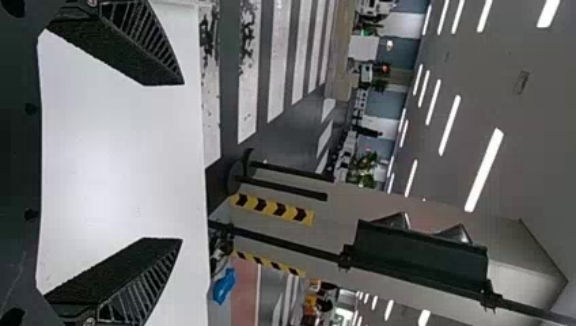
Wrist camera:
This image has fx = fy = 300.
Question: How far away does the point at (238, 270) sit from the point where this was shot? (Unit: m) Tell me briefly.
Answer: The camera is 3.32 m from the point at (238, 270).

Question: Please estimate how far the point at (238, 270) lies from the point at (309, 44). (Unit: m) Tell me briefly.
Answer: Looks like 3.32 m.

Question: Can you tell me whether the point at (309, 44) or the point at (292, 200) is closer to the camera? Tell me briefly.
Answer: It looks like the point at (292, 200) is nearer.

Question: Please report the distance between the lens and the point at (245, 128). (Unit: m) Tell me briefly.
Answer: It's about 2.80 m away.

Question: If I drew a straight line from the point at (292, 200) to the point at (245, 128), how long would it be? (Unit: m) Tell me briefly.
Answer: Best guess: 0.82 m.

Question: Let me know the depth of the point at (571, 131). (Unit: m) Tell me briefly.
Answer: 2.40 m from the camera.

Question: Is the point at (540, 185) at a shallower depth than the point at (292, 93)? Yes or no?
Answer: Yes.

